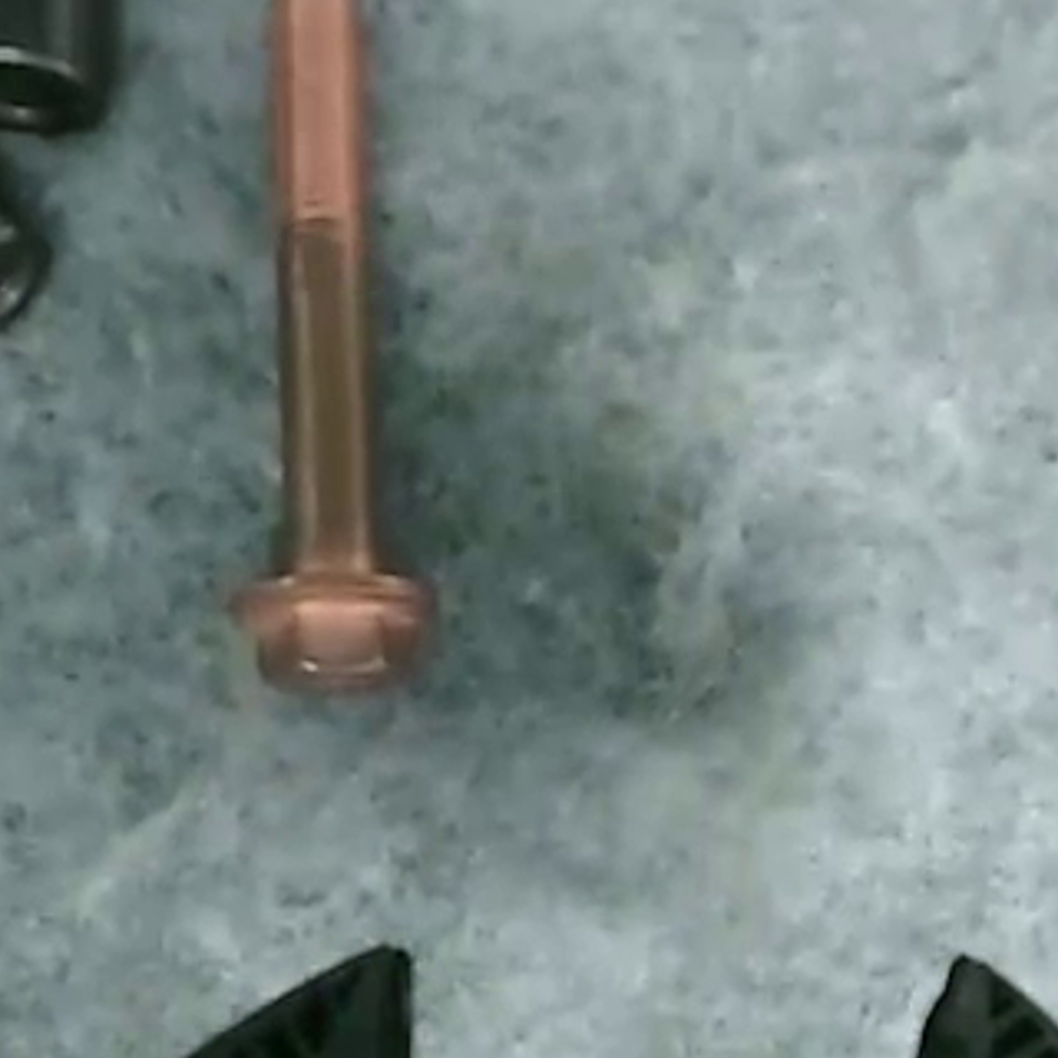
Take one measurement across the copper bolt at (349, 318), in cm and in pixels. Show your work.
Real size ≈ 6.6 cm
Endpoints: (329, 692), (363, 58)
Size in the image = √((363 − 329)² + (692 − 58)²) = 635 px
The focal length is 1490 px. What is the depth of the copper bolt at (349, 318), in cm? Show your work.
Distance = focal length × real size ÷ size in the image = 1490 × 6.6 ÷ 635 = 15.5 cm
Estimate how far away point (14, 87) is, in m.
0.15
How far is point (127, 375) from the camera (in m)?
0.15
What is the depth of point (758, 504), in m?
0.16
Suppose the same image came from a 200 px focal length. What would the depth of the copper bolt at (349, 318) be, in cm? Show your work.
Distance = focal length × real size ÷ size in the image = 200 × 6.6 ÷ 635 = 2.1 cm
